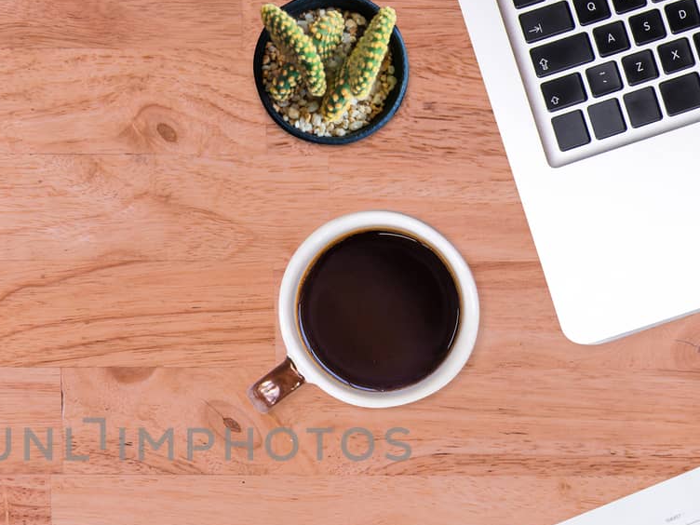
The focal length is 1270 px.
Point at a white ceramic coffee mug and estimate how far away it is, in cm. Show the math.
Position in the image: (300, 348)
Endpoints: (249, 393), (461, 256)
Size in the image = sqrt((461 - 249)^2 + (393 - 256)^2) = 252 px
True size ≈ 12.4 cm
Depth = focal length * true size / size in the image = 1270 * 12.4 / 252 = 62.5 cm
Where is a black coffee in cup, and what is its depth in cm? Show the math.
Position in the image: (379, 310)
Endpoints: (304, 275), (451, 344)
Size in the image = sqrt((451 - 304)^2 + (344 - 275)^2) = 162 px
True size ≈ 8.0 cm
Depth = focal length * true size / size in the image = 1270 * 8.0 / 162 = 62.7 cm
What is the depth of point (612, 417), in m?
0.643
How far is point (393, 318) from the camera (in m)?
0.626
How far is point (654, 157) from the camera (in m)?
0.601
